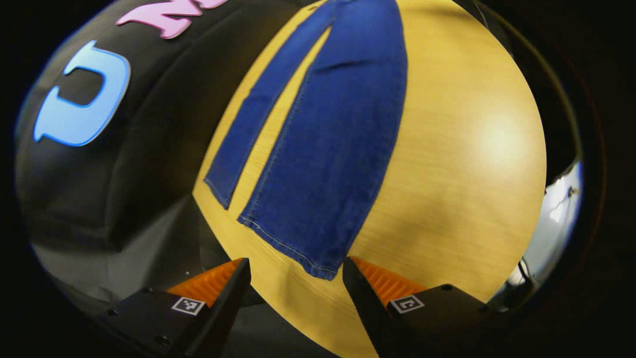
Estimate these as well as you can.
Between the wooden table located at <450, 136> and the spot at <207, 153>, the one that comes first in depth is the wooden table located at <450, 136>.
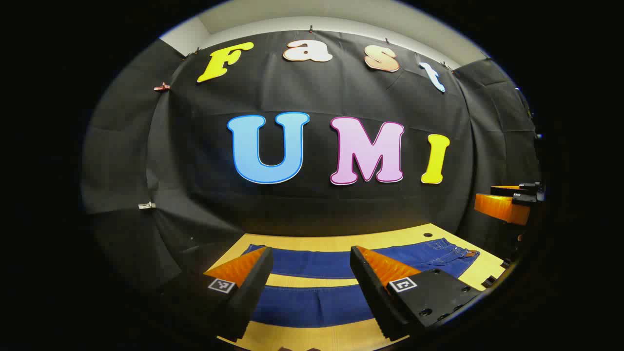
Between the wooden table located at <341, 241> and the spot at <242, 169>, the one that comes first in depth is the spot at <242, 169>.
